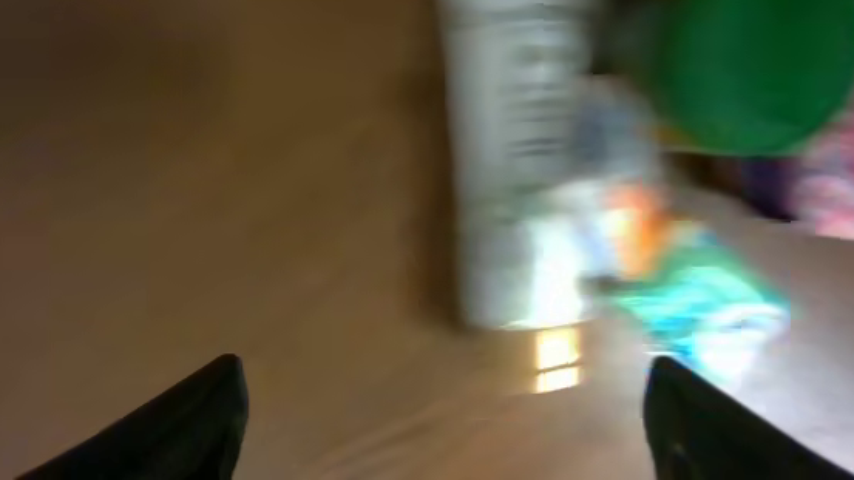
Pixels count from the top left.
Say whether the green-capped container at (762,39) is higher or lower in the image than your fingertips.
In the image, the green-capped container at (762,39) appears higher than the fingertips.

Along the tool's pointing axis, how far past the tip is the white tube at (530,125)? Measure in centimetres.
For the fingertips to be even with the white tube at (530,125), the arm must advance 10.9 centimetres.

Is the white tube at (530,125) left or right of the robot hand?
The side of the gripper that the white tube at (530,125) is on is the right.

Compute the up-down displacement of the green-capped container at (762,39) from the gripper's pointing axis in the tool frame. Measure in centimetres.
In the tool frame, the up-or-down offset from the tool line to the green-capped container at (762,39) is 5.3 centimetres up.

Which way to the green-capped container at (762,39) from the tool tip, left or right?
To line up with the green-capped container at (762,39), the gripper must shift right.

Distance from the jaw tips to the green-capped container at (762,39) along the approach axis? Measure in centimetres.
The remaining forward travel before the fingers are even with the green-capped container at (762,39) is 8.8 centimetres.

